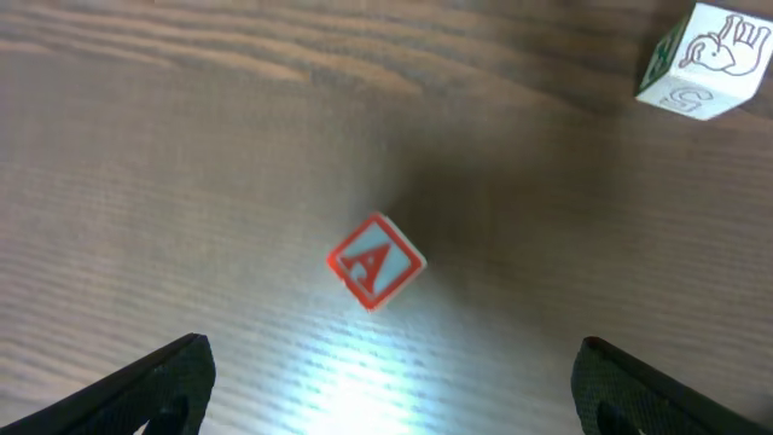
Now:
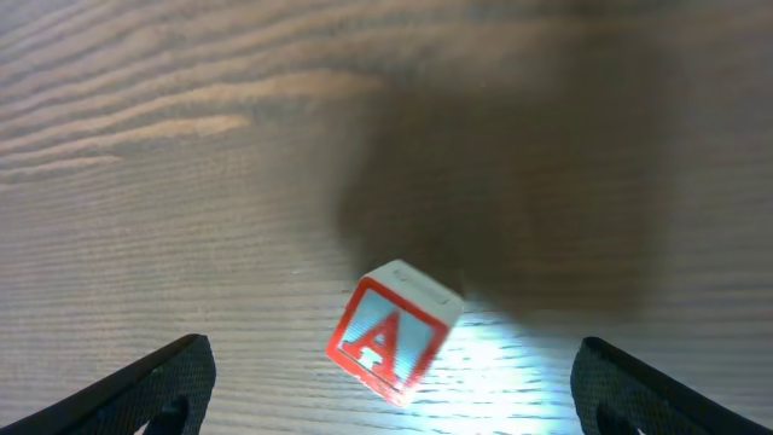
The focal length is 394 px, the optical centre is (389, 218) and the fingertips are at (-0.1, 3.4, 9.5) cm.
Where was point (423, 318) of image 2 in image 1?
[407, 252]
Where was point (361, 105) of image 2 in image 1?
[400, 101]
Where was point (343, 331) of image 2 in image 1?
[345, 247]
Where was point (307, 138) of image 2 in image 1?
[350, 109]
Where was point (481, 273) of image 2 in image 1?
[443, 248]
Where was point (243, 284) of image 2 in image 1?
[254, 201]
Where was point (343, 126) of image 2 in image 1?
[381, 111]
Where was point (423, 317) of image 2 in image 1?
[407, 252]
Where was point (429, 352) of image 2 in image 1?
[402, 278]
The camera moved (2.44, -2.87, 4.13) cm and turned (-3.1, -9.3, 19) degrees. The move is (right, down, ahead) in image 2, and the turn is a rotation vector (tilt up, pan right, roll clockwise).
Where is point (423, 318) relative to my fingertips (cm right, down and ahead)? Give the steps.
Same point in image 1: (407, 252)
Lens distortion: small
Without the rotation = (407, 252) rotated by (3.1, 9.3, -19) degrees = (478, 213)
Disparity in y = 213 − 318 = -105 px
Pixels from centre = 213 − 218 = -5 px
Depth = (focal length × move down − pixels from centre × move ahead) ÷ disparity = (394 × (-2.87) − (-5) × 4.13) ÷ (-105) = (-1130.78 − (-20.65)) ÷ (-105) = -1110.13 ÷ (-105) = 10.6 cm
Right of the camera = (x − centre x) × depth ÷ focal length = (423 − 389) × 10.6 ÷ 394 = 0.9 cm
Down from the camera = (y − centre y) × depth ÷ focal length = (318 − 218) × 10.6 ÷ 394 = 2.7 cm
From the fingertips = (right, down, depth) − fingertips = (0.9, 2.7, 10.6) − (-0.1, 3.4, 9.5) = (1.0, -0.7, 1.1) cm
Between the fingers? maybe
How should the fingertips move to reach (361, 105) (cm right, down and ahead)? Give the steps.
Same point in image 1: (400, 101)
Lens distortion: small
Without the rotation = (400, 101) rotated by (3.1, 9.3, -19) degrees = (421, 69)
Disparity in x = 421 − 361 = 60 px
Pixels from centre = 421 − 389 = 32 px
Depth = (focal length × move right − pixels from centre × move ahead) ÷ disparity = (394 × 2.44 − 32 × 4.13) ÷ 60 = (961.36 − 132.16) ÷ 60 = 829.2 ÷ 60 = 13.8 cm
Right of the camera = (x − centre x) × depth ÷ focal length = (361 − 389) × 13.8 ÷ 394 = -1.0 cm
Down from the camera = (y − centre y) × depth ÷ focal length = (105 − 218) × 13.8 ÷ 394 = -4.0 cm
From the fingertips = (right, down, depth) − fingertips = (-1.0, -4.0, 13.8) − (-0.1, 3.4, 9.5) = (-0.9, -7.4, 4.3) cm
Between the fingers? no
